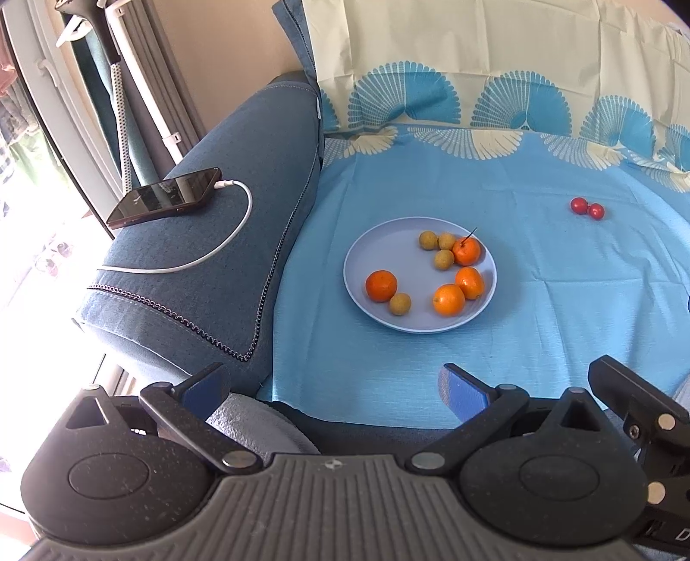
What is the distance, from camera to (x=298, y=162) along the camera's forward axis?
20.90 inches

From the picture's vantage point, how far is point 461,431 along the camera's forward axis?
71 mm

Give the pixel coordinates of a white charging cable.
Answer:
(249, 210)

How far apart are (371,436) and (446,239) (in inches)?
10.96

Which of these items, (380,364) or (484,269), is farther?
(484,269)

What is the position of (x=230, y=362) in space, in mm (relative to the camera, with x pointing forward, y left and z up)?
(307, 108, -74)

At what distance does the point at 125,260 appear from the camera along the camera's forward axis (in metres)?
0.289

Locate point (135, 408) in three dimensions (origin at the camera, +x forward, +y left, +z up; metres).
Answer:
(0.081, 0.063, -0.037)

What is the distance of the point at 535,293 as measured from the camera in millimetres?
368

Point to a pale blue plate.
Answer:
(380, 255)

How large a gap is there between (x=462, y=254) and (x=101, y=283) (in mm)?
434

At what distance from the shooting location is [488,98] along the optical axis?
57.5 centimetres

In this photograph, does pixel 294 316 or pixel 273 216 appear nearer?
pixel 294 316

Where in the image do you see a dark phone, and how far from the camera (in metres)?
(166, 197), 0.340 metres

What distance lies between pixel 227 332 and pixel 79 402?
242mm

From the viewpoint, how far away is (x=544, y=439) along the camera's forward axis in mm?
60

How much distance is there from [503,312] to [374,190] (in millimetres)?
316

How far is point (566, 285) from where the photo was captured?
36.4 cm

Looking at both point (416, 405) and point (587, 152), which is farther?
point (587, 152)

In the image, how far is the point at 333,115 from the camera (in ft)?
2.164
